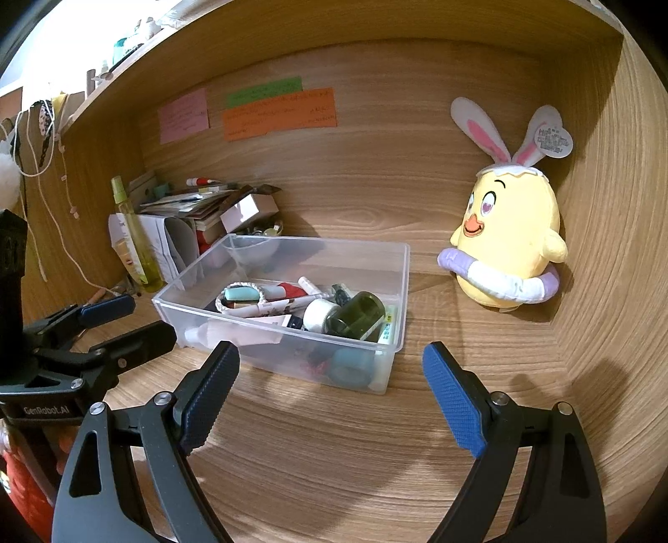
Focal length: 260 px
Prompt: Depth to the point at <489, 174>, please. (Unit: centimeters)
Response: 24.1

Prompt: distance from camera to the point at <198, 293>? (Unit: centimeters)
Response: 30.1

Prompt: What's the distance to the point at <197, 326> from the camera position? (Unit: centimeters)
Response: 24.0

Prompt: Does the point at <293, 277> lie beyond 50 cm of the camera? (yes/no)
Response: no

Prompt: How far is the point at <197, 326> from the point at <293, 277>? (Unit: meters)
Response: 0.162

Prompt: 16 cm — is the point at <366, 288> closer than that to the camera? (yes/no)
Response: no

